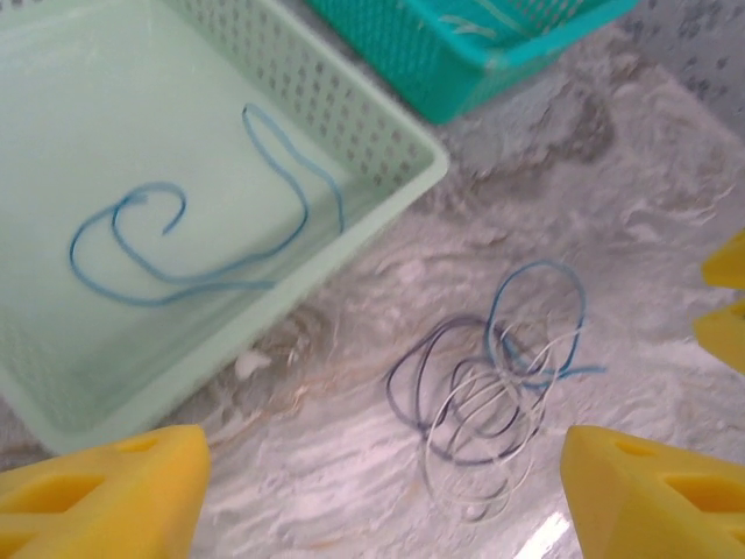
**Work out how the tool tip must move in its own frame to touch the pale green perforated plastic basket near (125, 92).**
Left 19.9 centimetres, up 5.2 centimetres, forward 30.4 centimetres.

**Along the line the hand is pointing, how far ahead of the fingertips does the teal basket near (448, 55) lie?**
29.3 centimetres.

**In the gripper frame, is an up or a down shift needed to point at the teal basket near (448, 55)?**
Up.

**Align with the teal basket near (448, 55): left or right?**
Right.

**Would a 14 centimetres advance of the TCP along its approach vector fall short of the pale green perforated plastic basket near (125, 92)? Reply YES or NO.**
YES.

